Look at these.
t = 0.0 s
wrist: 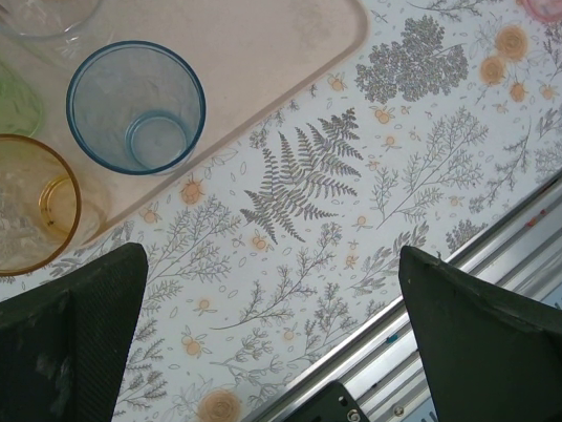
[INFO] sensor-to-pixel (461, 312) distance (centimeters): 10
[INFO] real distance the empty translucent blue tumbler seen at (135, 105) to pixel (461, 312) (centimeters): 33
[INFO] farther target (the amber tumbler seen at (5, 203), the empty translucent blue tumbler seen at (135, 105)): empty translucent blue tumbler
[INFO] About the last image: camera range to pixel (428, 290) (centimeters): 12
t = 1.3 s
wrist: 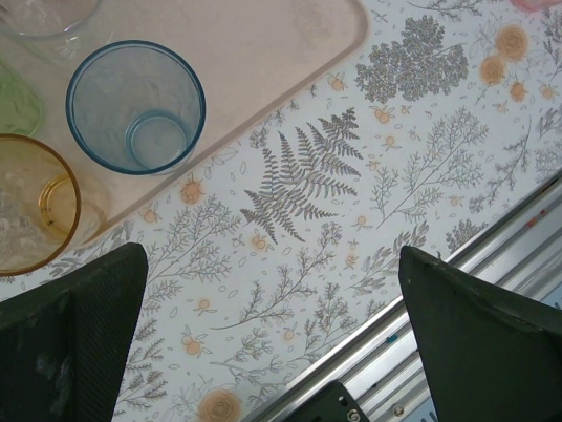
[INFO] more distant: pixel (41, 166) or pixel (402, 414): pixel (402, 414)
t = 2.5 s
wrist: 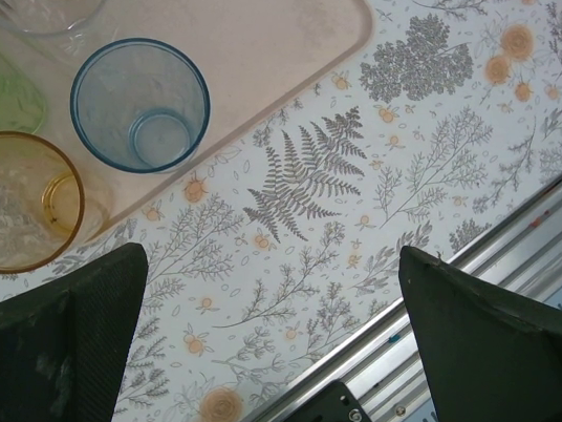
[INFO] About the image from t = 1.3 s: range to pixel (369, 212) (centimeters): 43
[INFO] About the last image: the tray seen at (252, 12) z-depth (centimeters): 40
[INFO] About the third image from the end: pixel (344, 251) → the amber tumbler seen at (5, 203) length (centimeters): 30
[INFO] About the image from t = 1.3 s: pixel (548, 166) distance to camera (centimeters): 47
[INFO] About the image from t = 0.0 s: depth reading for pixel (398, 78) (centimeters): 43
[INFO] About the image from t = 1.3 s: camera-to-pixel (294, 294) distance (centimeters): 41
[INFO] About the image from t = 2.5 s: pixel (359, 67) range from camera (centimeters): 42
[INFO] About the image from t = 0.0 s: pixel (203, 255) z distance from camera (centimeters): 39
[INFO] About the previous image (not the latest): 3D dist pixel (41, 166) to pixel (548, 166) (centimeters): 51
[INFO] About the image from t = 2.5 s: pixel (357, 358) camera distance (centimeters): 42
